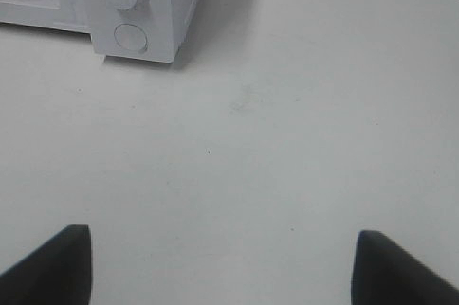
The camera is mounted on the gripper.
(1) quick check: the round door button near [129, 36] left or right of the tool tip
Solution: Left
(2) Teleop check — nudging the hand 60 cm forward, would it still be short of the round door button near [129, 36]? Write 1 for yes and 0 for no.
Solution: 0
